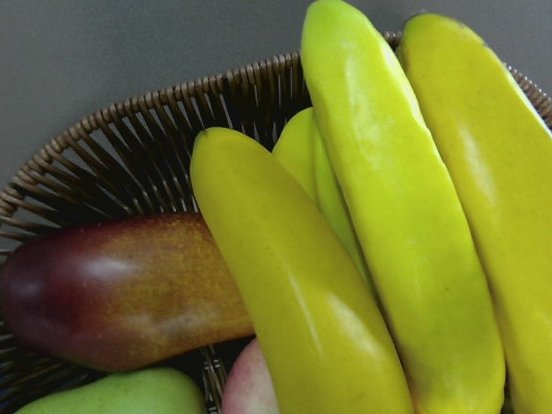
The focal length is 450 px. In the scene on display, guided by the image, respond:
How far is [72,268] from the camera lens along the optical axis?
0.573 ft

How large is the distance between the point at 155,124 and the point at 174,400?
0.120 metres

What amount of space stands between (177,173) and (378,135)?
120 millimetres

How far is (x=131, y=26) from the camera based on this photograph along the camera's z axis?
9.33 inches

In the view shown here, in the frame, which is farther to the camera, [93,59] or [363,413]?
[93,59]

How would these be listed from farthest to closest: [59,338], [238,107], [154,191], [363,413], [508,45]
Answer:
1. [508,45]
2. [154,191]
3. [238,107]
4. [59,338]
5. [363,413]

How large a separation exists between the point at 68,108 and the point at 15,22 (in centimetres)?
5.2

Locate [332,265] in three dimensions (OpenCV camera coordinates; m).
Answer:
(0.019, 0.019, 0.149)

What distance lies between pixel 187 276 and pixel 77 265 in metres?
0.043

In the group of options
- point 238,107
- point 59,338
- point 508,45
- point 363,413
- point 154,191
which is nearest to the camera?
point 363,413

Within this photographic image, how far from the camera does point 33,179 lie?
19.6 cm

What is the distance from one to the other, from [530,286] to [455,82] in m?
0.069

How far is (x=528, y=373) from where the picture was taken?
0.452 feet

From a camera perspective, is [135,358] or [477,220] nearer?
[477,220]

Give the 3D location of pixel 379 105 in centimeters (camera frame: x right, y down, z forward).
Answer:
(3.4, -3.3, 14.5)

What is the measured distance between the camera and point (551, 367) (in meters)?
0.132

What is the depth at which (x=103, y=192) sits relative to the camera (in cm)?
22.0

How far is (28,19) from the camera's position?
0.760 ft

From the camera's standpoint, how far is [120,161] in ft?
0.714

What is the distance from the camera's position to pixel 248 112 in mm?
214

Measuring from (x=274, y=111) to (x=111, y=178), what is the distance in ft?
0.282

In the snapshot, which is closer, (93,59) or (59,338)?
(59,338)

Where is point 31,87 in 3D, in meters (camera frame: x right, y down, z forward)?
(-0.128, -0.063, 0.233)
